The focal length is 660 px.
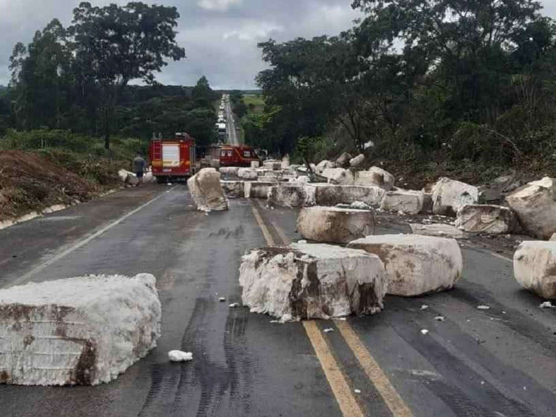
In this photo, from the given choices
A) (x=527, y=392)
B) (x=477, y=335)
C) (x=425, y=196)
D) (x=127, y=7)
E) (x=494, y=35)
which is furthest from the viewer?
(x=127, y=7)

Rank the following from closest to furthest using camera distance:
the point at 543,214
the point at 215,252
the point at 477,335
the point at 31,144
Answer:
the point at 477,335, the point at 215,252, the point at 543,214, the point at 31,144

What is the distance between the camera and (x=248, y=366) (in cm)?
517

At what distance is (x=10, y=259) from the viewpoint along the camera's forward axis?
10625mm

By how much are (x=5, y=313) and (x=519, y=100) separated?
88.3ft

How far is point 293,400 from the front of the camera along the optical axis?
177 inches

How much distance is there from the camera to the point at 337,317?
6524 mm

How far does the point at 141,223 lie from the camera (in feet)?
53.0

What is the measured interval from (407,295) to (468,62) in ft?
79.9

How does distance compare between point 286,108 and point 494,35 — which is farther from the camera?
point 286,108

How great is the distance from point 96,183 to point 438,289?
2541 centimetres

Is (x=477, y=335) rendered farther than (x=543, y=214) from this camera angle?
No

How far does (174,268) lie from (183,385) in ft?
16.2

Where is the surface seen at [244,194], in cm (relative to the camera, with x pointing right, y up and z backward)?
(-130, 52, -2510)

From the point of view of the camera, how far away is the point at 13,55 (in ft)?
194

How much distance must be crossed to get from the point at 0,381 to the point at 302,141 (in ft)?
173

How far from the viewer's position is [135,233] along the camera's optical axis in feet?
46.2

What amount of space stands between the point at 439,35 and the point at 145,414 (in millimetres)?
29837

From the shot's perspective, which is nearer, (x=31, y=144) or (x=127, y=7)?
(x=31, y=144)

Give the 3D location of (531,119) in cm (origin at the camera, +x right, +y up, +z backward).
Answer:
(945, 331, -2486)

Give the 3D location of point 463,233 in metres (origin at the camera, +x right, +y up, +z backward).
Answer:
(3.79, -0.50, -13.55)

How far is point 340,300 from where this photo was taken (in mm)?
6568

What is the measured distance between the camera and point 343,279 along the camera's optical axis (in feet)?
21.4
